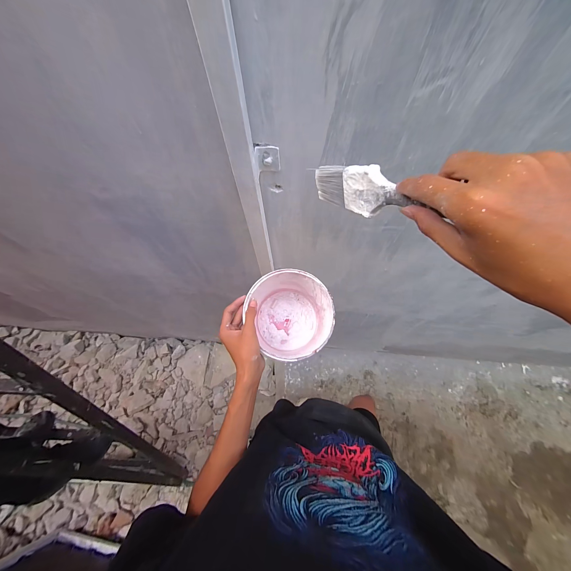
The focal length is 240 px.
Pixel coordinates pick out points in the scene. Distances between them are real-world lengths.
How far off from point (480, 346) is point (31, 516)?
2544mm

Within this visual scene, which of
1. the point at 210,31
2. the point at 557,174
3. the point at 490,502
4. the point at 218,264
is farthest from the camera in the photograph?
the point at 490,502

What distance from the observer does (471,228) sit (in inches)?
5.69

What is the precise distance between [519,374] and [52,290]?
2493 millimetres

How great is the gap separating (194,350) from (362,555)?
59.82 inches

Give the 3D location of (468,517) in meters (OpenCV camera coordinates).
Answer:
(0.902, 1.147, 1.188)

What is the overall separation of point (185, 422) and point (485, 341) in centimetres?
183.3

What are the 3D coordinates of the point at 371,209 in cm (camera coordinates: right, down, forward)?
(9.3, -8.2, 26.0)

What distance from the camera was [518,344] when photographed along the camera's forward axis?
1.410 metres

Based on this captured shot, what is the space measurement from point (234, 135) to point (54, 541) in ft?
5.805

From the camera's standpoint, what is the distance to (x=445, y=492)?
1.227 metres

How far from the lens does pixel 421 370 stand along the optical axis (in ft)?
4.850

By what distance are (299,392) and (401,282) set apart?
98.0cm

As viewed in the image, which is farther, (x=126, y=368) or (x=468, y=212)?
(x=126, y=368)

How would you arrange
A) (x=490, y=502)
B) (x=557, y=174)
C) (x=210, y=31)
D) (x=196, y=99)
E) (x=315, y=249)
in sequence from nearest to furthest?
(x=557, y=174)
(x=210, y=31)
(x=196, y=99)
(x=315, y=249)
(x=490, y=502)

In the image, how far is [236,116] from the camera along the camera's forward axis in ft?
0.897

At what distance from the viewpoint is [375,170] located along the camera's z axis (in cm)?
24.4

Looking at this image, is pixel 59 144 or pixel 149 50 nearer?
pixel 149 50

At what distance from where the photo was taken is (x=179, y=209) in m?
0.477

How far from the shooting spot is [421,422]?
4.505ft

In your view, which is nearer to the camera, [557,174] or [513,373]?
[557,174]

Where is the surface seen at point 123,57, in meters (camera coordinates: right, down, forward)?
(-0.179, -0.253, 0.267)

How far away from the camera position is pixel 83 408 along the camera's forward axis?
71.4 centimetres
